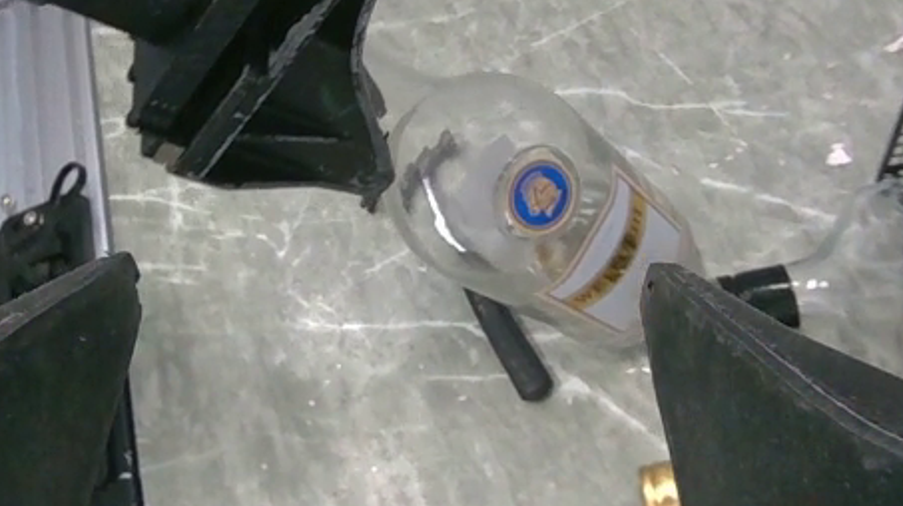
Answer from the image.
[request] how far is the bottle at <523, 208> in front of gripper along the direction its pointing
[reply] The bottle at <523, 208>: 0.114 meters.
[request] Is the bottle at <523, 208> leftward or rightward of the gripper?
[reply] My answer: right.
